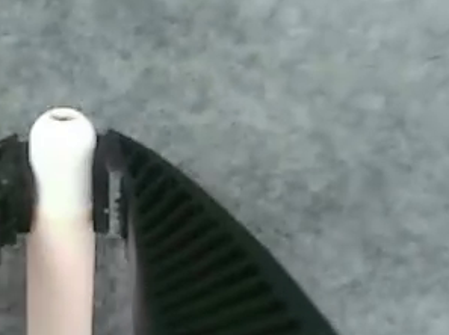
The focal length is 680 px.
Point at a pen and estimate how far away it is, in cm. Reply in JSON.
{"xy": [61, 227], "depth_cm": 12.5}
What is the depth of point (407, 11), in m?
0.12
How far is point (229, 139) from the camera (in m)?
0.13
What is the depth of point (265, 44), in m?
0.12
